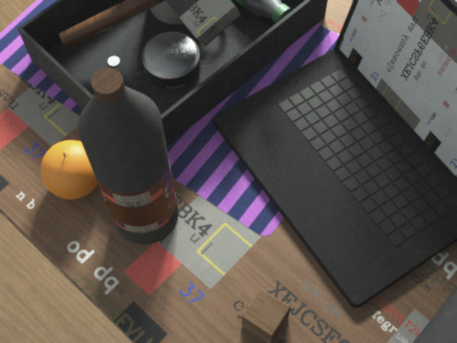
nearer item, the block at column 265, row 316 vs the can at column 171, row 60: The block.
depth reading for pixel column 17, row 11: 219.3 cm.
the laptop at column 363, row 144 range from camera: 95.6 cm.
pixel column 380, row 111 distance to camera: 98.2 cm.
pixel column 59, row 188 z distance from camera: 88.7 cm.
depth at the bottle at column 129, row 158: 70.0 cm.
